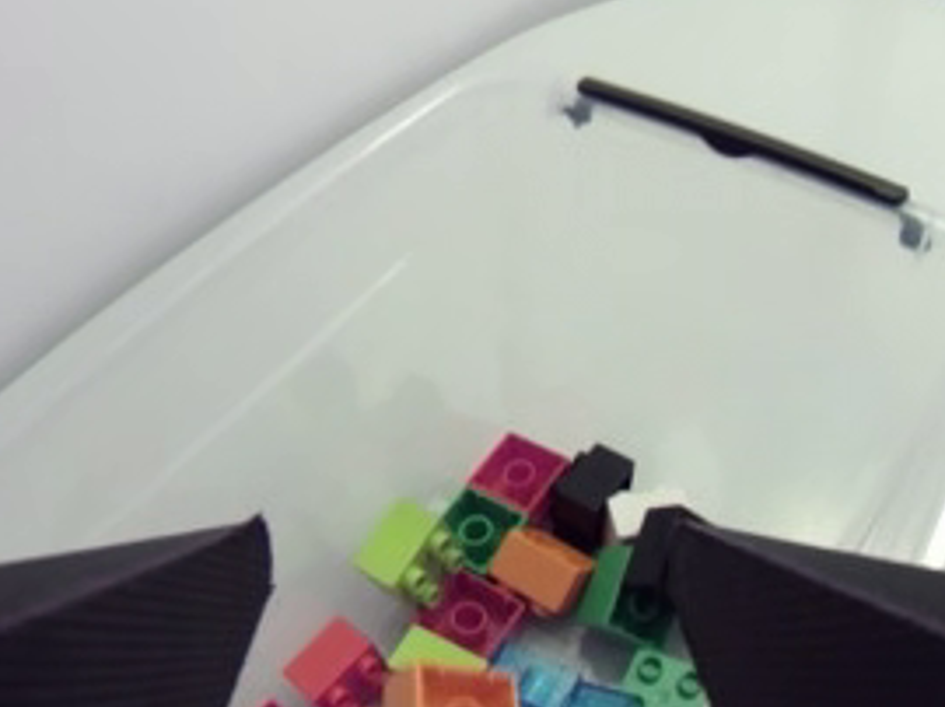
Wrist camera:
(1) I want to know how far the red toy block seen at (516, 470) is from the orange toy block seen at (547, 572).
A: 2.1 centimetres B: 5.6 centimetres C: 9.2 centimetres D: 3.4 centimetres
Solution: B: 5.6 centimetres
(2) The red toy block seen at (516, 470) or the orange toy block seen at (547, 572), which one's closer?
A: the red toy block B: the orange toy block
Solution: B: the orange toy block
